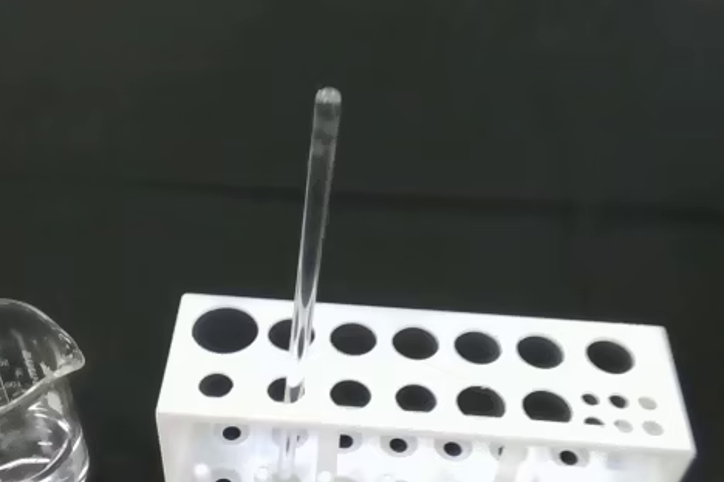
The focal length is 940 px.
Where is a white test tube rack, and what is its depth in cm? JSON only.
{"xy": [416, 451], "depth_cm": 49.0}
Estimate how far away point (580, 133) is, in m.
0.693
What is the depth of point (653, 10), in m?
0.815
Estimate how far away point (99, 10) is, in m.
0.780
